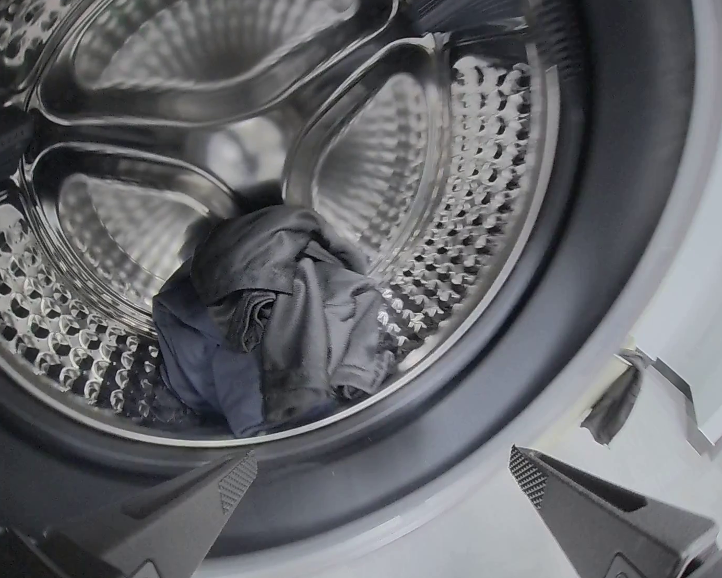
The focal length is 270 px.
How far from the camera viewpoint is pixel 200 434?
0.144 metres

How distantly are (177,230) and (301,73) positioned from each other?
0.204m

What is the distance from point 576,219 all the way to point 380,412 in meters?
0.174

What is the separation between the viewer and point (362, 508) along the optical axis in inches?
4.92

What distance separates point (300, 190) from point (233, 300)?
5.72 inches

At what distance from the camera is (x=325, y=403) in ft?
0.574

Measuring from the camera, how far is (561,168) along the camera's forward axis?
0.423 feet

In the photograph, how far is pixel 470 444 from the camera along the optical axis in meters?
0.136

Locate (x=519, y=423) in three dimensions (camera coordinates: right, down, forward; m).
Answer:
(0.089, 0.074, 0.127)

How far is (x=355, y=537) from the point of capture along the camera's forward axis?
11.4 centimetres

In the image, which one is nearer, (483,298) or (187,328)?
(483,298)

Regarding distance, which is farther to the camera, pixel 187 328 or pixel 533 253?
pixel 187 328

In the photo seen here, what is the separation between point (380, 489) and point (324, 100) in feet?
1.103

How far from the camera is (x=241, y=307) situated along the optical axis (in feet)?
0.647

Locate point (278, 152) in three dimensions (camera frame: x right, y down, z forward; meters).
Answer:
(-0.083, -0.138, 0.255)

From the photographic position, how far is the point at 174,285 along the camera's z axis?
9.55 inches

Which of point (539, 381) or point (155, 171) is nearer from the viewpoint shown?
point (539, 381)

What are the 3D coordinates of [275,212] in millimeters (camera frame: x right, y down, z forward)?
(-70, -63, 218)

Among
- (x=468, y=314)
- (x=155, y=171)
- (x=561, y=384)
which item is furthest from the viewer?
(x=155, y=171)

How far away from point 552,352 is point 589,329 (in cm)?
2.5

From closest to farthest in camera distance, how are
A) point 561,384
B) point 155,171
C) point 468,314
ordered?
point 561,384 → point 468,314 → point 155,171

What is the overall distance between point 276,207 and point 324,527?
231mm

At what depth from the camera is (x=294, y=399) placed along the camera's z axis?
6.59 inches
